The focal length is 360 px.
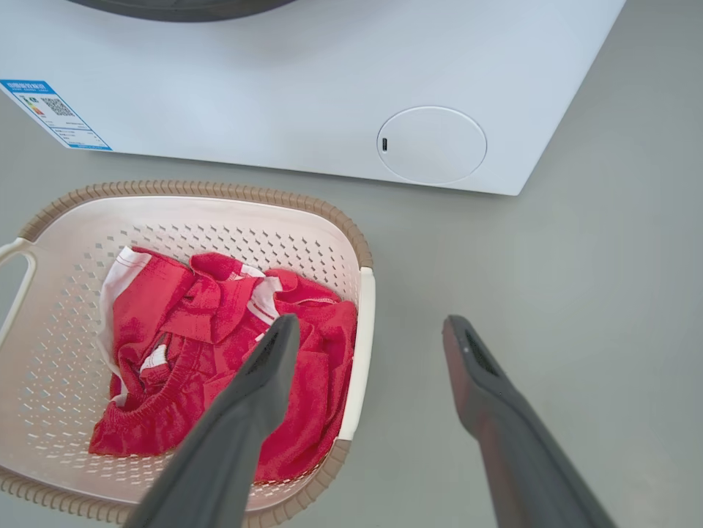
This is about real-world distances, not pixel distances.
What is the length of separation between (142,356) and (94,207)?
0.129 metres

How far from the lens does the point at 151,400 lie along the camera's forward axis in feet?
0.926

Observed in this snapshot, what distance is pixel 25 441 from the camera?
243mm

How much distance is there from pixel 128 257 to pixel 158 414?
0.134 meters

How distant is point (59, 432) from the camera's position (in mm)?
263

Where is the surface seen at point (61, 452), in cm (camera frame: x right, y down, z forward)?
(-21.6, 13.9, 25.6)

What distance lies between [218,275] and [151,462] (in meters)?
0.159

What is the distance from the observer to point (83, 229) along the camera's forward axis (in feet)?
0.925

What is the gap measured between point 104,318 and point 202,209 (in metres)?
0.146

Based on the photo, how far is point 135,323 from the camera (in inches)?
12.25

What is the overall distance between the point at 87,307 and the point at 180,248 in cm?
9.0

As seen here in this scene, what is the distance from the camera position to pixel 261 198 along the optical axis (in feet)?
0.774

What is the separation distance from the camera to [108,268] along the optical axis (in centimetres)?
31.1

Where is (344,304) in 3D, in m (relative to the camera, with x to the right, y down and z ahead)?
(-0.005, 0.031, 0.271)

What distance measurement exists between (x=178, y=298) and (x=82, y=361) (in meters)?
0.090

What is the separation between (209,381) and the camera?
277mm

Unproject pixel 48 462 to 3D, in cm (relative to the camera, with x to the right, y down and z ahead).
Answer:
(-21.7, 14.1, 24.5)

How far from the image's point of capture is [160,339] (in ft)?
1.021
